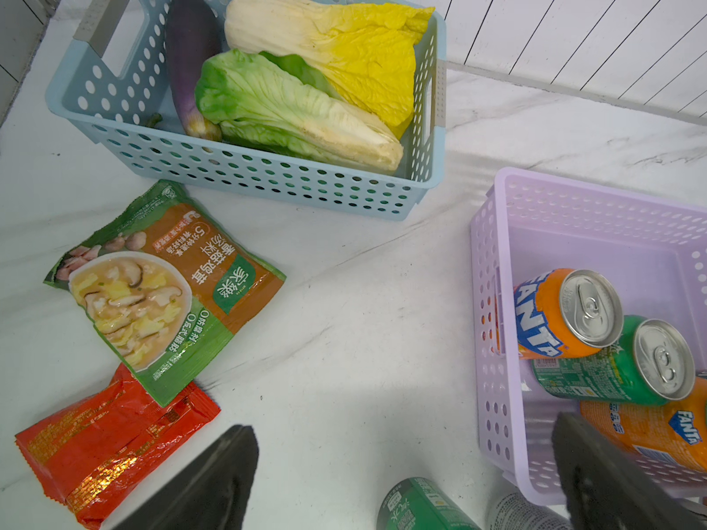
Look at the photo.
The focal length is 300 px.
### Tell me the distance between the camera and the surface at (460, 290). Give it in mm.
308

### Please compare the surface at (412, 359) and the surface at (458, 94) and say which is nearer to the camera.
surface at (412, 359)

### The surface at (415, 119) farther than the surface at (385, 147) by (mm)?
58

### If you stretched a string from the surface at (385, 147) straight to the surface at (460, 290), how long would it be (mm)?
157

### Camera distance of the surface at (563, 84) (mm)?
423

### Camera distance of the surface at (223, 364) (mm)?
266

